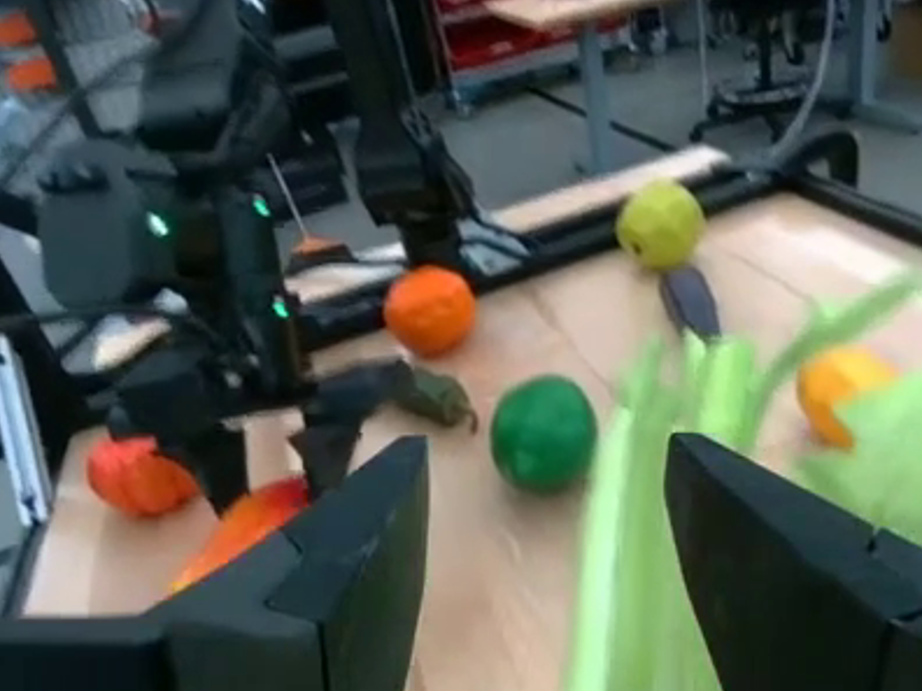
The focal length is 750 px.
the green fruit seen at x=545, y=426 sideways correction	right 3.1 centimeters
